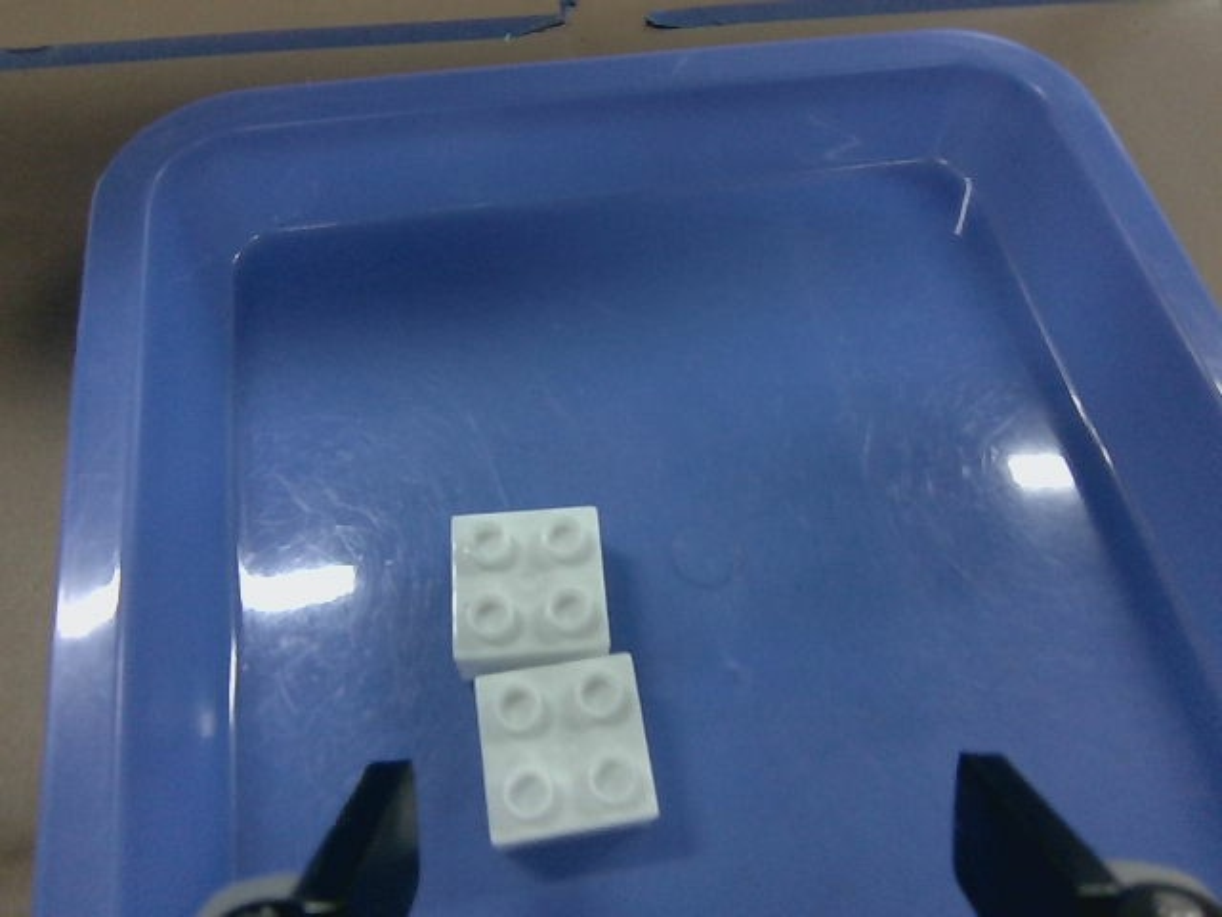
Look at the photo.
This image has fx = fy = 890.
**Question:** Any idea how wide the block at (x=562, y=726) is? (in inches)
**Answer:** 1.2

